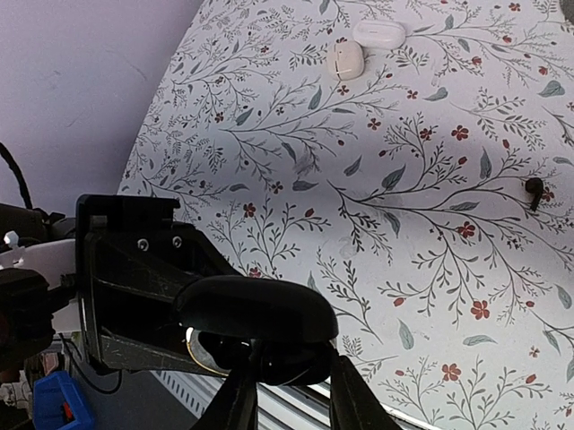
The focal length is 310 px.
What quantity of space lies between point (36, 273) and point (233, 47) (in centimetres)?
47.9

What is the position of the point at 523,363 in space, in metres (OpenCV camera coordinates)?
(0.209, 0.133, 0.192)

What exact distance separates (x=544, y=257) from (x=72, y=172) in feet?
2.501

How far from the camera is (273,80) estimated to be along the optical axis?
0.398 m

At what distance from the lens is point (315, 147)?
343 mm

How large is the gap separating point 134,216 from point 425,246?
24.0 centimetres

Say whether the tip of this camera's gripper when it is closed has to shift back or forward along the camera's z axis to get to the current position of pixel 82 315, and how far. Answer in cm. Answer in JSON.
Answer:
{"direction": "forward", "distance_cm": 3.7}

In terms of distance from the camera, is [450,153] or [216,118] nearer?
[450,153]

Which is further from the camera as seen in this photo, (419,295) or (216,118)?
(216,118)

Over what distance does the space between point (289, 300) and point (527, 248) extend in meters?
0.248

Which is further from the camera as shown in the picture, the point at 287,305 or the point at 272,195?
the point at 272,195

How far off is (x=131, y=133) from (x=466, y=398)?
74.8 cm

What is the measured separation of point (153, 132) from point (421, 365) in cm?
56.0

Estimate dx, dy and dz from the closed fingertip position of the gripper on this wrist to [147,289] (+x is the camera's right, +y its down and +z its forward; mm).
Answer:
(-58, -22, 18)

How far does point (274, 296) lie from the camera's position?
0.281 ft

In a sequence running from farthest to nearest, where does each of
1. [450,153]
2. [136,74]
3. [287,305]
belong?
1. [136,74]
2. [450,153]
3. [287,305]

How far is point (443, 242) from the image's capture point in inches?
10.03

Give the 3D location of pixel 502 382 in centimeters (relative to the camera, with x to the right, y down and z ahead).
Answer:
(19.2, 15.2, 19.8)

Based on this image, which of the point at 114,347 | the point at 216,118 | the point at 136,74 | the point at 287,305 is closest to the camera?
the point at 287,305

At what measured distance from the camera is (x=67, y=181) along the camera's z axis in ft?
1.717

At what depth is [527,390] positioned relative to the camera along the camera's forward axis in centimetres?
18.3

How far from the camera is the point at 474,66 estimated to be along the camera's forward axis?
26.1cm

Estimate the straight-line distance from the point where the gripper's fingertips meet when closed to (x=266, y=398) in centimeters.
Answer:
27.1

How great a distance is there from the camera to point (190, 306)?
8.9 cm

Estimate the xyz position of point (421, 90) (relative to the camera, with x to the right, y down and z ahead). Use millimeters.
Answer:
(144, -132, 289)

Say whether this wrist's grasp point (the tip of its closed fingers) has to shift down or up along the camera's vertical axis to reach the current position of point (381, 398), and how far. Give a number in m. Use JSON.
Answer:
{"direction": "down", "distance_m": 0.128}

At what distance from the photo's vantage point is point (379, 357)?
262mm
